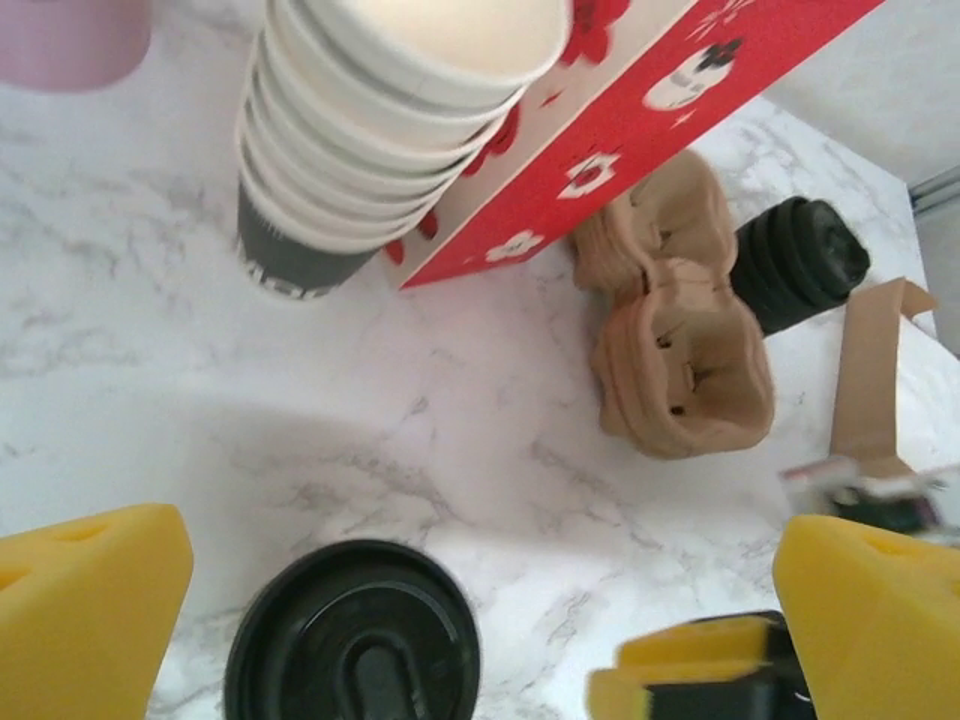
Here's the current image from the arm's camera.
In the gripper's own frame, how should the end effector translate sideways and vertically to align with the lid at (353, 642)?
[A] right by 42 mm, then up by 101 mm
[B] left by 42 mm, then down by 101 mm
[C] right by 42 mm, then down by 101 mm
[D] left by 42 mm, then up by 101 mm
B

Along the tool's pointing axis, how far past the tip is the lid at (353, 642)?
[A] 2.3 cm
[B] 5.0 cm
B

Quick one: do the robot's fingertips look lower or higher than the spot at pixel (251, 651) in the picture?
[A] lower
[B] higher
B

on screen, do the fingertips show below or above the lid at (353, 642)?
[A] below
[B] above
B

